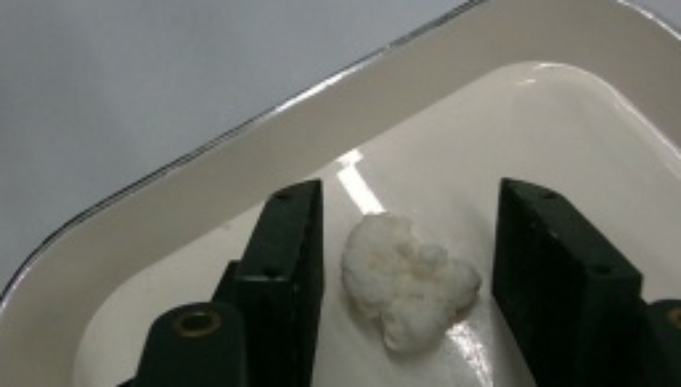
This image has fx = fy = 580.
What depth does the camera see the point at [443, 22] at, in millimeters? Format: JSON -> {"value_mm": 124}
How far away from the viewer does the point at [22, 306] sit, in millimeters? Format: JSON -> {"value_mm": 109}
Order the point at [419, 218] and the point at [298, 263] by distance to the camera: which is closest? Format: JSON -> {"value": "point at [298, 263]"}
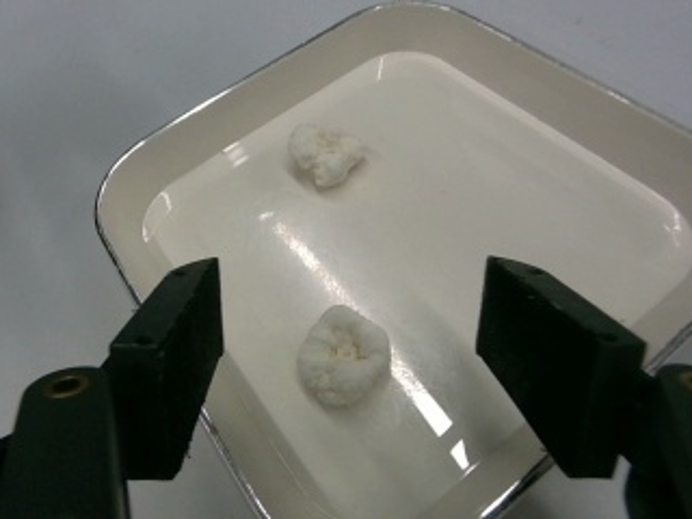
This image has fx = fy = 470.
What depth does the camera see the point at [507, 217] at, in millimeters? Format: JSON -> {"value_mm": 148}
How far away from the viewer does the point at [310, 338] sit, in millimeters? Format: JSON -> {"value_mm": 124}
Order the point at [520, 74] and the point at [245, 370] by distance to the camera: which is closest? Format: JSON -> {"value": "point at [245, 370]"}
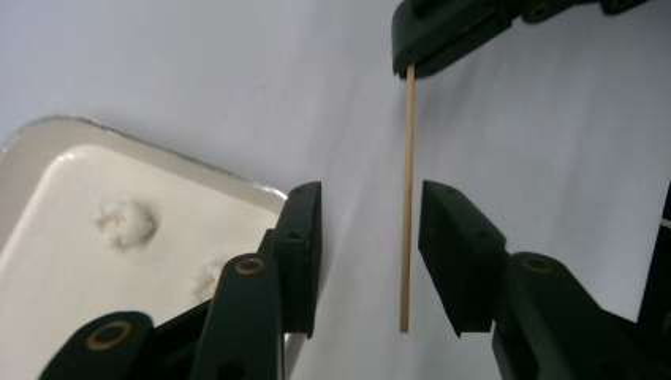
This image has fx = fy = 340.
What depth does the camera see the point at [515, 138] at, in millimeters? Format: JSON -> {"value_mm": 157}
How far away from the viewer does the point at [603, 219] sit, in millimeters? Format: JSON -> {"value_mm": 148}
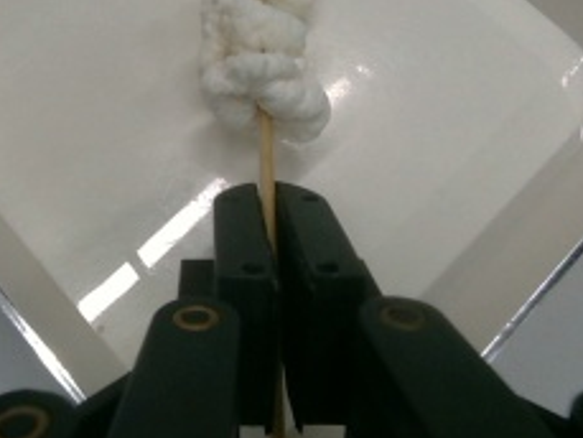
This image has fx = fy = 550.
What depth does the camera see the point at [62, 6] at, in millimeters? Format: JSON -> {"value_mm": 123}
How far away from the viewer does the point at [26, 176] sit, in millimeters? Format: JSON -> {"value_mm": 110}
